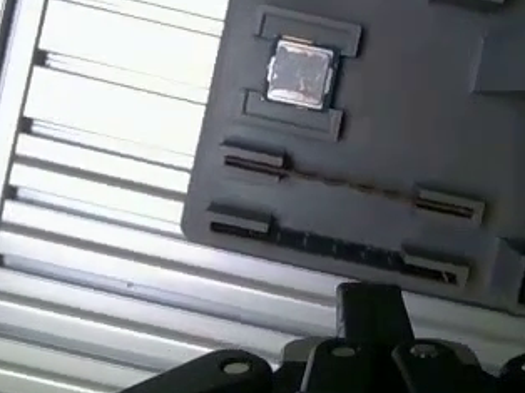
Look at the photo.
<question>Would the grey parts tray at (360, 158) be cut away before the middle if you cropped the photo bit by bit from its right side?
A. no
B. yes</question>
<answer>B</answer>
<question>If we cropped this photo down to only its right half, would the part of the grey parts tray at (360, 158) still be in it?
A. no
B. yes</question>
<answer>B</answer>
